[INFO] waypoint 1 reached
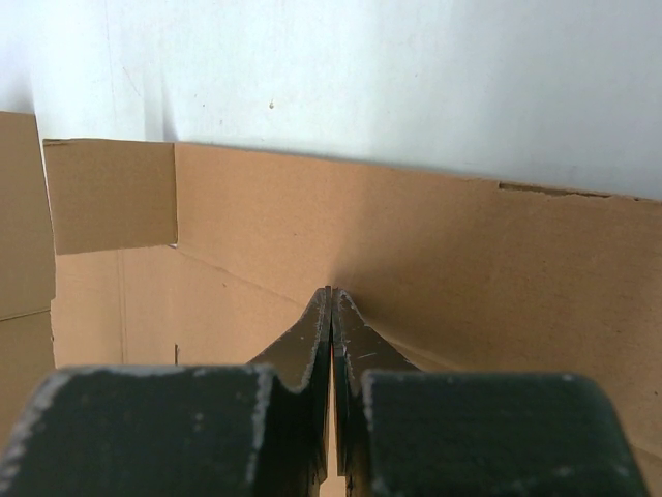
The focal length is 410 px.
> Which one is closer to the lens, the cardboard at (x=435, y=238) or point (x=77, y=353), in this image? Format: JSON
{"result": "cardboard at (x=435, y=238)"}
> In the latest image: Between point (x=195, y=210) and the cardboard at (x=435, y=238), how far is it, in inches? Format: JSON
{"result_in": 5.3}
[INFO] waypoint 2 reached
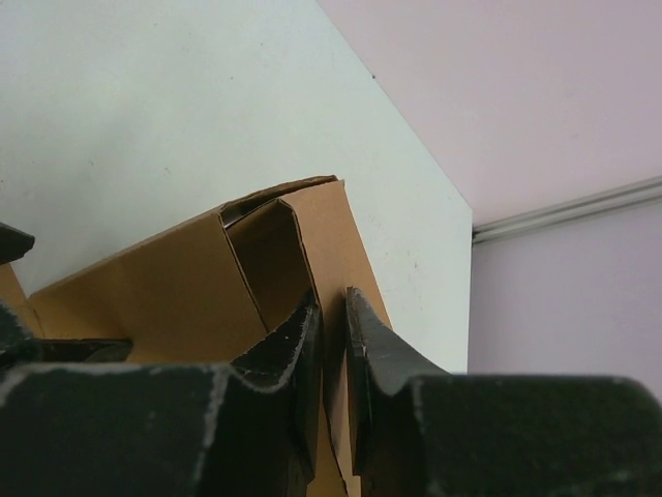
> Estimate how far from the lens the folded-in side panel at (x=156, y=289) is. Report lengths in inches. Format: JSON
{"result_in": 6.8}
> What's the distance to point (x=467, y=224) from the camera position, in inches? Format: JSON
{"result_in": 30.0}
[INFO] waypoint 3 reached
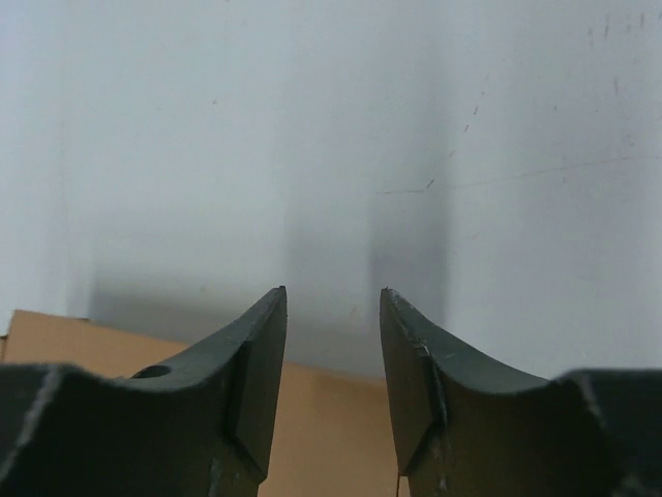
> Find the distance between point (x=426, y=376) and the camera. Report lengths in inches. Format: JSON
{"result_in": 3.0}
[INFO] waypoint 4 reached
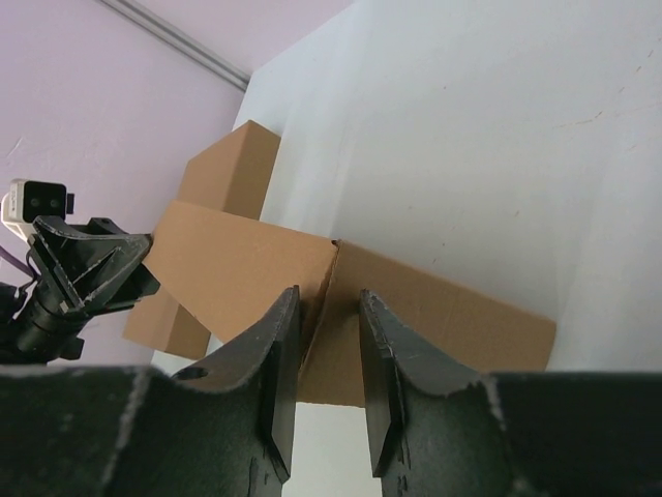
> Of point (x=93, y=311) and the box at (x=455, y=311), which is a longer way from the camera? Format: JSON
{"result": "point (x=93, y=311)"}
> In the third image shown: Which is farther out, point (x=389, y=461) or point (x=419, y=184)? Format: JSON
{"result": "point (x=419, y=184)"}
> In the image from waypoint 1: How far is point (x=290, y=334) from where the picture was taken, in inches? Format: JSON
{"result_in": 4.0}
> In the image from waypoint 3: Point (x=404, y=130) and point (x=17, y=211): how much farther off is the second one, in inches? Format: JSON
{"result_in": 5.1}
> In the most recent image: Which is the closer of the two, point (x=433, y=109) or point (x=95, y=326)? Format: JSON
{"result": "point (x=433, y=109)"}
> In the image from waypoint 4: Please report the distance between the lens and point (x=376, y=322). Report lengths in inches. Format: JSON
{"result_in": 4.3}
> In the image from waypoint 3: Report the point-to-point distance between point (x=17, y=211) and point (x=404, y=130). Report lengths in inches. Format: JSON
{"result_in": 14.5}
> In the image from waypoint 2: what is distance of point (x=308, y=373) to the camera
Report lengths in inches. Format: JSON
{"result_in": 3.6}
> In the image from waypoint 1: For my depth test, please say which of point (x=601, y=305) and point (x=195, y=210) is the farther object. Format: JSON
{"result": "point (x=195, y=210)"}
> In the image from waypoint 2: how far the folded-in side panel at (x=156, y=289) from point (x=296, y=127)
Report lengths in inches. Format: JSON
{"result_in": 12.6}
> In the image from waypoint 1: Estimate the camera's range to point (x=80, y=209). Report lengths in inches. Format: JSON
{"result_in": 7.6}
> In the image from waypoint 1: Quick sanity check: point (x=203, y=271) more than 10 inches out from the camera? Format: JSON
{"result": false}
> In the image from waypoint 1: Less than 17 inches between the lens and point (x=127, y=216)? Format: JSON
{"result": true}
